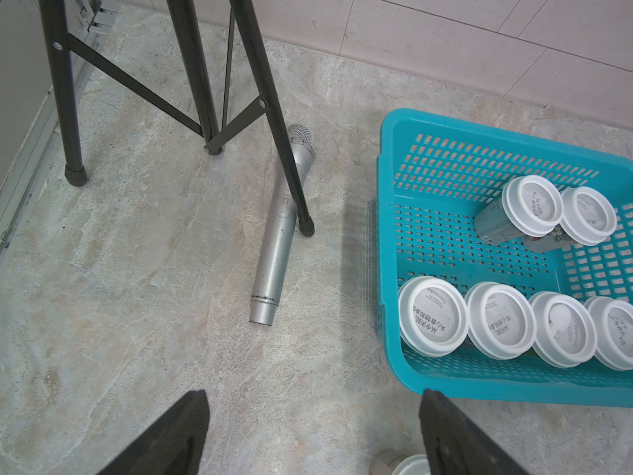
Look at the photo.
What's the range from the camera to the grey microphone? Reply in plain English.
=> 297 millimetres or so.
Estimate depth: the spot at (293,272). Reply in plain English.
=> Roughly 314 millimetres.
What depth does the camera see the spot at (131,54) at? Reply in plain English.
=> About 378 millimetres.
